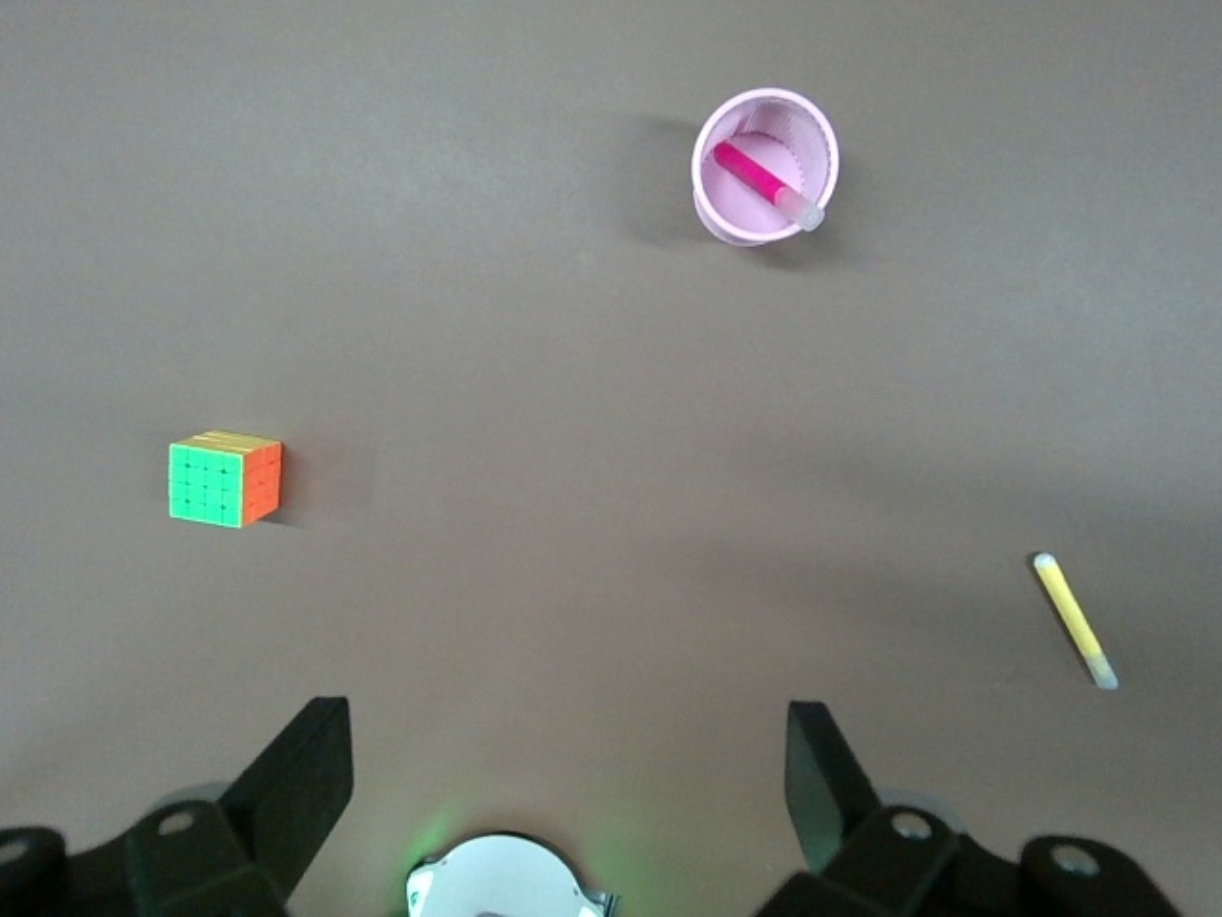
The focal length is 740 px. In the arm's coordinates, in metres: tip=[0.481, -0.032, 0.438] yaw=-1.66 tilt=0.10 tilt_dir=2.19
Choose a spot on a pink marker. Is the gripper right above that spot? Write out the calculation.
Pink marker: at (758, 182)
Spot straight below the gripper: (646, 459)
Error right in the image ≈ 0.082 m
Error up in the image ≈ 0.196 m
Image right, in the arm's axes = (cos(yaw), sin(yaw)) = (cos(-1.66), sin(-1.66)) = (-0.089, -0.996)
Image up, in the arm's axes = (-sin(yaw), cos(yaw)) = (0.996, -0.089)
Move = error right · image right + error up · image up = 0.082 · (-0.089, -0.996) + 0.196 · (0.996, -0.089) = (0.188, -0.099) m
New position = tip + move = (0.481, -0.032) + (0.188, -0.099) = (0.669, -0.131) m
Length of the move = √(0.188² + (-0.099)²) = 0.212 m
Lined up (within 0.02 m)? 0.212 ≥ 0.02, so no
